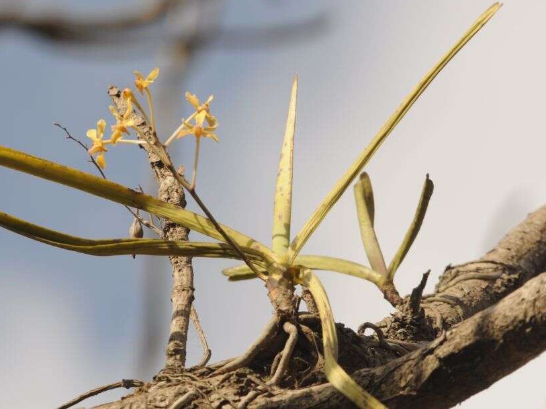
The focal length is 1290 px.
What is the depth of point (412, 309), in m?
0.520
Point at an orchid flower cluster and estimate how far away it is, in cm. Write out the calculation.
Pixel: (127, 122)
Edge pixels: (87, 130), (215, 117)
Span in the image = √((215 − 87)² + (130 − 117)²) = 129 px
True span ≈ 4.9 cm
Distance = focal length × true span ÷ span in the image = 1290 × 4.9 ÷ 129 = 49.0 cm
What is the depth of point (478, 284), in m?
0.587
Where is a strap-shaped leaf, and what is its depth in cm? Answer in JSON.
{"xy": [71, 179], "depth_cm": 47.3}
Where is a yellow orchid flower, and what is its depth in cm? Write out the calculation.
Pixel: (98, 142)
Edge pixels: (98, 119), (99, 166)
Span in the image = √((99 − 98)² + (166 − 119)²) = 47 px
True span ≈ 1.8 cm
Distance = focal length × true span ÷ span in the image = 1290 × 1.8 ÷ 47 = 49.4 cm
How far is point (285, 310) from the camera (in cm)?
47.5
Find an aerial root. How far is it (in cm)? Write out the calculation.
Pixel: (253, 348)
Edge pixels: (214, 375), (281, 320)
Span in the image = √((281 − 214)² + (375 − 320)²) = 87 px
True span ≈ 3.1 cm
Distance = focal length × true span ÷ span in the image = 1290 × 3.1 ÷ 87 = 46.0 cm
